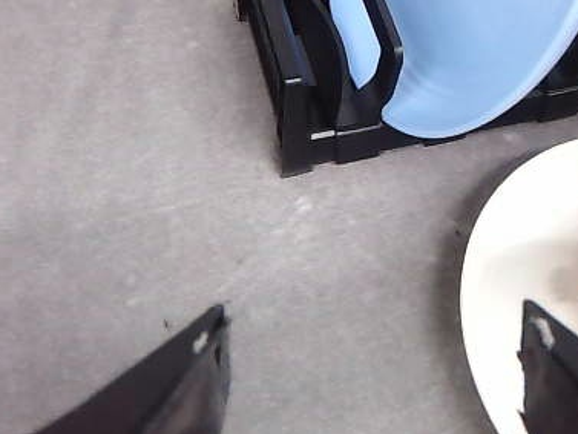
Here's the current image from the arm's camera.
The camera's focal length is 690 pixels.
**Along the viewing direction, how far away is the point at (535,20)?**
It's roughly 0.273 m from the lens.

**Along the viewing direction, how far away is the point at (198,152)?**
It's roughly 0.369 m from the lens.

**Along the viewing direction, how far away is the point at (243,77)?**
It's roughly 0.392 m from the lens.

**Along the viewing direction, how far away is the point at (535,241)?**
It's roughly 0.345 m from the lens.

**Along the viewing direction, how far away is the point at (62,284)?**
It's roughly 0.336 m from the lens.

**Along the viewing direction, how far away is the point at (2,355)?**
It's roughly 0.322 m from the lens.

